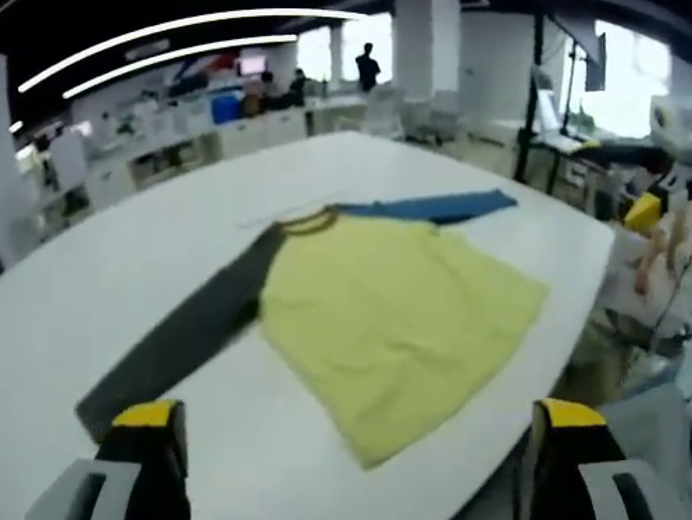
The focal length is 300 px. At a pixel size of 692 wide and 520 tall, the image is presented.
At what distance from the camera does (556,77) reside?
296.2 cm

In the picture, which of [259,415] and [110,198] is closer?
[259,415]

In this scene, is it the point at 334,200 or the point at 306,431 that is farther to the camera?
the point at 334,200

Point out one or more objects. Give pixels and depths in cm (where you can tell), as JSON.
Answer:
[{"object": "white table", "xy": [67, 316]}, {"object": "raglan shirt", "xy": [380, 309], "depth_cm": 37.2}]

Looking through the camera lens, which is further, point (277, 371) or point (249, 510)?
point (277, 371)

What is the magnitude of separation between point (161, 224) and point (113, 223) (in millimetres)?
250

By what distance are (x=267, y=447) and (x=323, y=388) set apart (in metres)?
0.084

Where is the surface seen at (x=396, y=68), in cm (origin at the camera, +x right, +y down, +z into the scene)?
(77.4, -307.7, 397.0)

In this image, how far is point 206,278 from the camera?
0.440m

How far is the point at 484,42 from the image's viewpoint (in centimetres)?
353.3

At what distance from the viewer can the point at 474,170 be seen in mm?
845

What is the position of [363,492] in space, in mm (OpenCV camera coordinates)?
(13, 194, 191)

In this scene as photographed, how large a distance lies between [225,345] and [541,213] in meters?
0.722

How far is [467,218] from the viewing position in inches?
22.60

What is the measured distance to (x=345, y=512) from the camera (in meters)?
0.176

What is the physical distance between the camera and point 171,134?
190.4 cm

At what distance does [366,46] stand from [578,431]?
5135mm

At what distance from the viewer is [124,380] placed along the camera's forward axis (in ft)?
0.897
